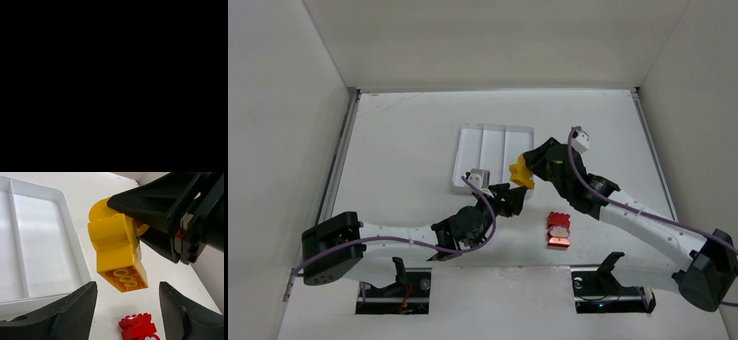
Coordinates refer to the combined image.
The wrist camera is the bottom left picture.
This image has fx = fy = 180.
Query: What lateral offset separates the tray at <77, 247> from the gripper's fingertips?
Result: 114 millimetres left, approximately.
Query: Is the yellow brick at <118, 256> less than 10 millimetres away from the gripper tips or not?
Result: No
Query: Tell me the along-axis distance from the gripper's tips to the tray at <77, 247>.
Result: The tray at <77, 247> is 175 millimetres ahead.
